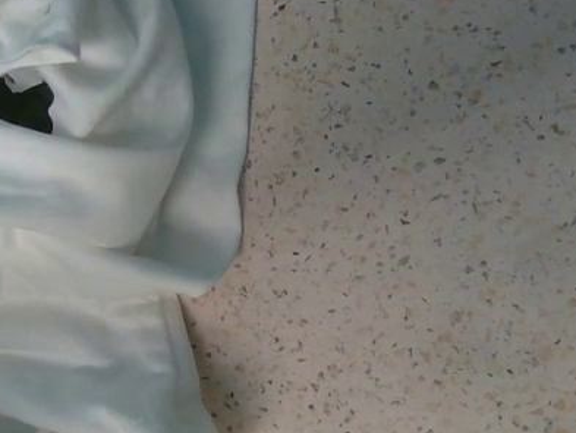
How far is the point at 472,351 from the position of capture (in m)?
0.175

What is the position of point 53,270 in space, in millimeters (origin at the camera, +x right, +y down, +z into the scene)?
(-86, 20, 210)

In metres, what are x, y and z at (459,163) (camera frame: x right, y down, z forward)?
(0.054, -0.017, 0.182)

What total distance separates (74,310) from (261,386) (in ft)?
0.251

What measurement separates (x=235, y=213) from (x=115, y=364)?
0.231ft

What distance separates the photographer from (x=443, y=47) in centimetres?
18.7

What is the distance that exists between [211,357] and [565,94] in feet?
0.489

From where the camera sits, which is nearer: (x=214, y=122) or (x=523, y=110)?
(x=523, y=110)

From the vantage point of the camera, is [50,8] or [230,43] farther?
[230,43]

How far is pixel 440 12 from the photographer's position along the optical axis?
0.619 ft

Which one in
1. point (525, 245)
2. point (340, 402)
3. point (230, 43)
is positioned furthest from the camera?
point (230, 43)

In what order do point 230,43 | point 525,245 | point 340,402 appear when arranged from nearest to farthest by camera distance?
point 525,245 < point 340,402 < point 230,43

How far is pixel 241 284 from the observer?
0.211m

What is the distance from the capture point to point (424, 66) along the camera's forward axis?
18.9cm

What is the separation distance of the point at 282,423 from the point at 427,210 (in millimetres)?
90

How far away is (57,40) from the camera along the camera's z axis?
17.7 cm

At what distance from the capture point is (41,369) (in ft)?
0.699

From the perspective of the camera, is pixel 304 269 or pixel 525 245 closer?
pixel 525 245

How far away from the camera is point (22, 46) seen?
0.179 meters

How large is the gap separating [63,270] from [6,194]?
0.034 metres

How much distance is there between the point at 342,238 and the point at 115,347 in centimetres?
9.2

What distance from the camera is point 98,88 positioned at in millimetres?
188

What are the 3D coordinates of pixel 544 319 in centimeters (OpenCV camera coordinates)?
(7.6, 3.0, 16.7)
